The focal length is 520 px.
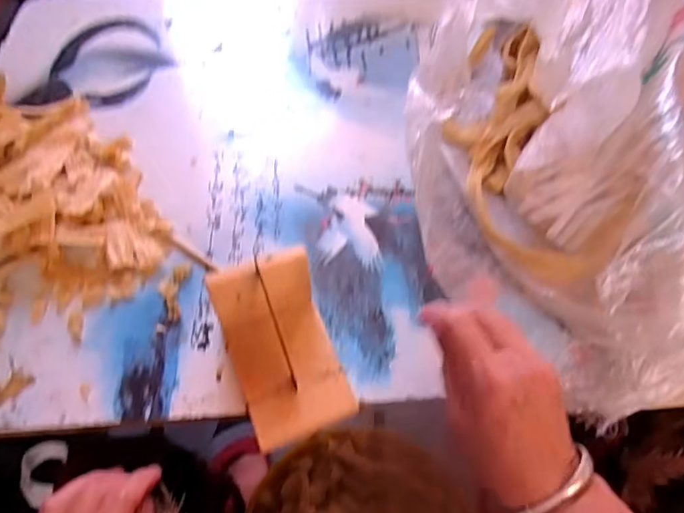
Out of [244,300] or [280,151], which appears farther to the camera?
[280,151]

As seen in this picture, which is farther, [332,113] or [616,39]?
[332,113]

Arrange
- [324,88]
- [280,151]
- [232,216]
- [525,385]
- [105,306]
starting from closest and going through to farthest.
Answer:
[525,385]
[105,306]
[232,216]
[280,151]
[324,88]

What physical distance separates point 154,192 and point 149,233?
0.169 ft

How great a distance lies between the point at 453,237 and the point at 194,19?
0.446 metres

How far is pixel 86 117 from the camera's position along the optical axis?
0.544 metres

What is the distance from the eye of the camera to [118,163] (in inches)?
19.89

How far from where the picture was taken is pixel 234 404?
0.383m

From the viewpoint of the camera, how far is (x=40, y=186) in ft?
1.466

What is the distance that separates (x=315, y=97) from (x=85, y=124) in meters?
0.242

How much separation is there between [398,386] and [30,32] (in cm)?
59.6

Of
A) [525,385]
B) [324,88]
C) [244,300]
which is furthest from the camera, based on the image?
[324,88]

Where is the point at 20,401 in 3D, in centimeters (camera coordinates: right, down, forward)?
(-23.1, 10.4, 37.7)

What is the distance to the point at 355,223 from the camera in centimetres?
47.8

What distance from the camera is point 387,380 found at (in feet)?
1.279

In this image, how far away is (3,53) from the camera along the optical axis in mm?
595

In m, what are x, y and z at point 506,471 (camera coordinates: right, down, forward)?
(0.095, 0.124, 0.297)

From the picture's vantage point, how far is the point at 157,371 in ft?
1.287

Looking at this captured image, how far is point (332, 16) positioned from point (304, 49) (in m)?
0.076

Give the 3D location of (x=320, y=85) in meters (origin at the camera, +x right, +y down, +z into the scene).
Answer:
(-0.024, -0.194, 0.590)

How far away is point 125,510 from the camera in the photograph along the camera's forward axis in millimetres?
321

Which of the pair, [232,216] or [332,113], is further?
[332,113]

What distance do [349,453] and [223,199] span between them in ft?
1.029
